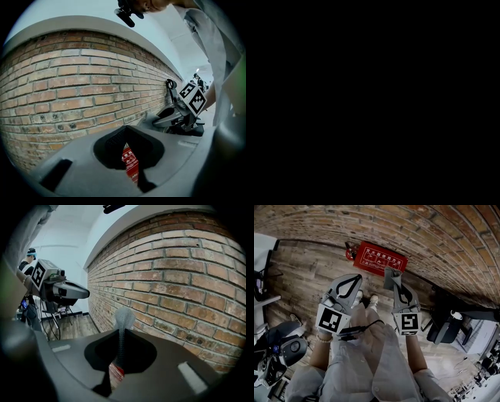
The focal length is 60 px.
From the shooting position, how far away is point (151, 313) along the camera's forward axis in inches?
11.16

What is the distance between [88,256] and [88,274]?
670 mm

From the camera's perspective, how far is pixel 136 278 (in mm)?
328

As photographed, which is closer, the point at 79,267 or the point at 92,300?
the point at 92,300

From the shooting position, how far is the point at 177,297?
18.8 centimetres

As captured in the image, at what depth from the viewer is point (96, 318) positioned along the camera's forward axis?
1.054 m

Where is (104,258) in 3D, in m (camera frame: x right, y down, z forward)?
(-0.251, -0.551, 0.621)

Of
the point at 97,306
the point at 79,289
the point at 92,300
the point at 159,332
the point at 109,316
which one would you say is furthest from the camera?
the point at 92,300

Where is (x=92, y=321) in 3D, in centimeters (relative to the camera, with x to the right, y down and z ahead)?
(-86.2, 55.4, 142.0)

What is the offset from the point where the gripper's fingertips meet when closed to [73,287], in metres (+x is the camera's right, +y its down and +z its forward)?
(-0.130, -0.090, 0.019)

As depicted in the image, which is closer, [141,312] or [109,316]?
[141,312]

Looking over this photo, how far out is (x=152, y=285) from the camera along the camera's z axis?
0.872ft

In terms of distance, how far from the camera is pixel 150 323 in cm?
29.2

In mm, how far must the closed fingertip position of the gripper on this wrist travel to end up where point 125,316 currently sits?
26

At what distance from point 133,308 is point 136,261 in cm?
30.1

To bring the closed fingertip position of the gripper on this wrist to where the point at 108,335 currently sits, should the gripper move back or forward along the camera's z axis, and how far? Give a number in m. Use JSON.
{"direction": "back", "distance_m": 0.027}

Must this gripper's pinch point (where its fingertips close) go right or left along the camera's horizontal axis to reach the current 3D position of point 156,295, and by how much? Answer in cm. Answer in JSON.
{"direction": "right", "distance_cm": 16.7}

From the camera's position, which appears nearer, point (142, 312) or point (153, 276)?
point (153, 276)

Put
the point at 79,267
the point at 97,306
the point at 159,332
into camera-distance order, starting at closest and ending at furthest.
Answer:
the point at 159,332 → the point at 97,306 → the point at 79,267

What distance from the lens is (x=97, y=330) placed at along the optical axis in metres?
1.123

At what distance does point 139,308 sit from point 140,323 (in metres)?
0.097

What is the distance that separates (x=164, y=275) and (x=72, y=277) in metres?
2.021

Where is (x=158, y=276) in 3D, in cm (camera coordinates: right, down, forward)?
(16.6, -11.9, 23.7)

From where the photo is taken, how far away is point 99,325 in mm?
962

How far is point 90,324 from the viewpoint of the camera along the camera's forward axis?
4.270ft

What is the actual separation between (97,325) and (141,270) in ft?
4.133

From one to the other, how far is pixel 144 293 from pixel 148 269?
0.132 metres
